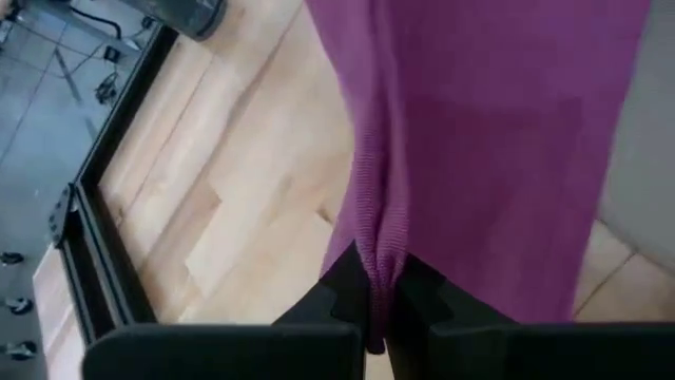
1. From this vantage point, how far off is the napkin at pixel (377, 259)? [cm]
8.2 cm
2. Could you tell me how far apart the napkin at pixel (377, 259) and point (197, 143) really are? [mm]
290 mm
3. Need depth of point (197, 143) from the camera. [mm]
325 mm
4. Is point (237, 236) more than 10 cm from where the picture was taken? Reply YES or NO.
YES
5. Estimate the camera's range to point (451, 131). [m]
0.162 m
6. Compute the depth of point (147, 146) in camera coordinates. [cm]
38.2 cm
